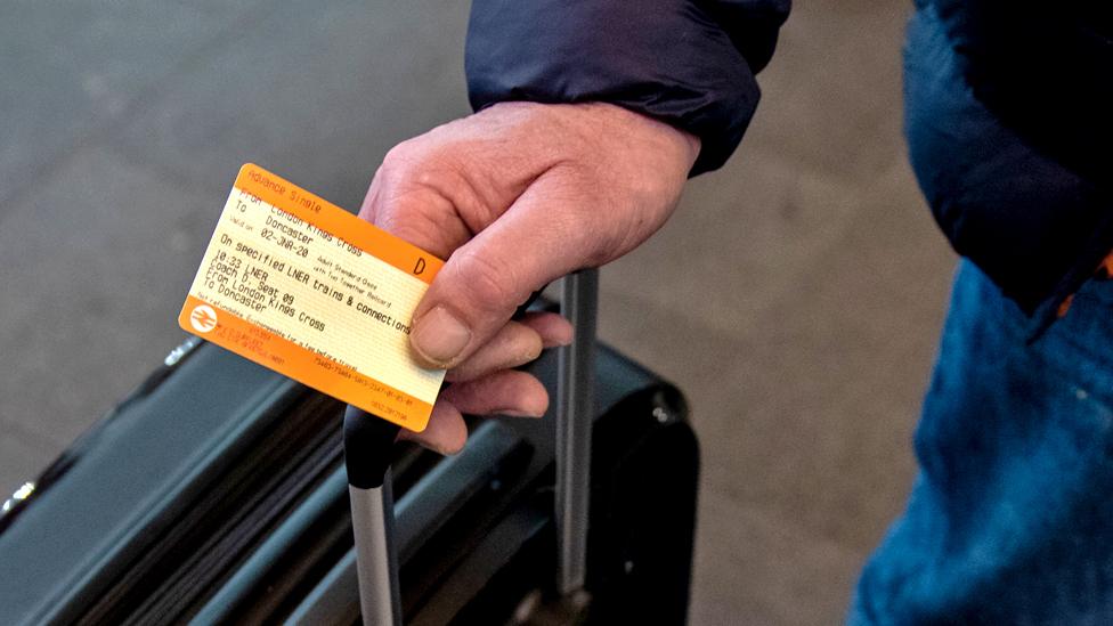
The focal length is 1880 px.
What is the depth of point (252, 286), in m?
0.589
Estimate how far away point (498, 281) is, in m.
0.622
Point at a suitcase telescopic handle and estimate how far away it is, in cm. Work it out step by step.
Position in the image: (570, 466)
Edge pixels: (358, 562), (594, 377)
Span in the image = sqrt((594 - 358)^2 + (562 - 377)^2) = 300 px
Actual span: about 11.5 cm
Distance from the camera = focal length * actual span / span in the image = 1880 * 11.5 / 300 = 72.1 cm
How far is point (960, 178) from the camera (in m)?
0.802
